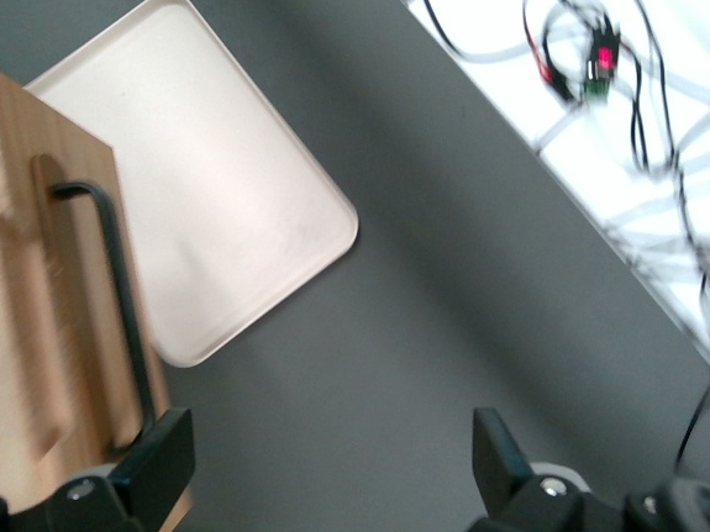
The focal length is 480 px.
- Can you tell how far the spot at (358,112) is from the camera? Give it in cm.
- Estimated at 56.1 cm.
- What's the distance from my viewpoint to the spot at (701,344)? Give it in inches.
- Depth: 21.1 in.
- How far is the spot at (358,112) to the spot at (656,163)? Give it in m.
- I'd say 0.354 m.
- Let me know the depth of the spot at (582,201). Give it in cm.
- It's 54.8 cm away.
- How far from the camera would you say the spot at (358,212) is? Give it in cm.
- About 55.7 cm from the camera.
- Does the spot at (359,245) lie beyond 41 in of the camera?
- no
